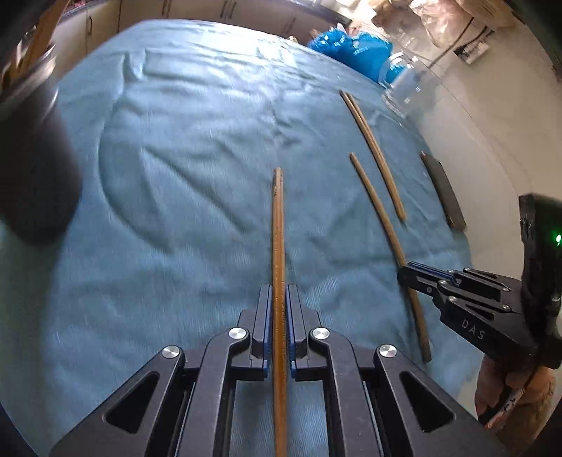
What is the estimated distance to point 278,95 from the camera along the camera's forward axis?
0.220 meters

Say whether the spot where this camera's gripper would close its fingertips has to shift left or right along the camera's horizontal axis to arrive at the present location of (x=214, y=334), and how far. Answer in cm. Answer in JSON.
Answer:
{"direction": "left", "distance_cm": 3.6}

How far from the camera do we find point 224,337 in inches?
3.00

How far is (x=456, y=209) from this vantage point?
1.007ft

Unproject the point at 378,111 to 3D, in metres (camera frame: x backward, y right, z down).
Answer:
(-0.334, 0.191, -0.236)

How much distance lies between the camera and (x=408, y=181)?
0.266 m

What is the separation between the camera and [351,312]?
14.6 centimetres

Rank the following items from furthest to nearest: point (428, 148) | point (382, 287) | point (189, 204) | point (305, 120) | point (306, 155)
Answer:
1. point (428, 148)
2. point (305, 120)
3. point (306, 155)
4. point (382, 287)
5. point (189, 204)

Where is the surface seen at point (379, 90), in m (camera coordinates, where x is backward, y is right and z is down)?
(-0.421, 0.259, -0.372)

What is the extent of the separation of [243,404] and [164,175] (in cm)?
15.3

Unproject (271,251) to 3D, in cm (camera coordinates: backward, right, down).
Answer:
(-14.1, -0.5, 1.1)

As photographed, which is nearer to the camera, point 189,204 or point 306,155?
point 189,204

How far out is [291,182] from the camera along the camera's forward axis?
6.75 inches

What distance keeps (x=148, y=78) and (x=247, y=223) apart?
20.8 centimetres

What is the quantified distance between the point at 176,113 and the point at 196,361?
0.614ft

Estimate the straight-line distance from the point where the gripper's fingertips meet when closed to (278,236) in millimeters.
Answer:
36

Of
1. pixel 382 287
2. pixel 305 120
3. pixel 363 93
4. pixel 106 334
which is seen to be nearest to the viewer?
pixel 106 334

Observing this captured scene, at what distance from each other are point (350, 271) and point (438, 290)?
0.074 m

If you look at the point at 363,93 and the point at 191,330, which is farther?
the point at 363,93

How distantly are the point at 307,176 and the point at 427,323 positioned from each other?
19.8 centimetres

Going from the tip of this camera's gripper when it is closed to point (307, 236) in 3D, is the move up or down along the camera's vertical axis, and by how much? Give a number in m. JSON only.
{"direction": "up", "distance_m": 0.034}

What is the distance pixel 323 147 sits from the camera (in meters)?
0.209

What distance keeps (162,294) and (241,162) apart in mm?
111

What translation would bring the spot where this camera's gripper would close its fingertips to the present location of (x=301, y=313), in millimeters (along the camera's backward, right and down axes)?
(36, 10, 1)

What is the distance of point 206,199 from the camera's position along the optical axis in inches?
5.39

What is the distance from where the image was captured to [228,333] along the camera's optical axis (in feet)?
0.257

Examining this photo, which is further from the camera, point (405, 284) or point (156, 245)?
point (405, 284)
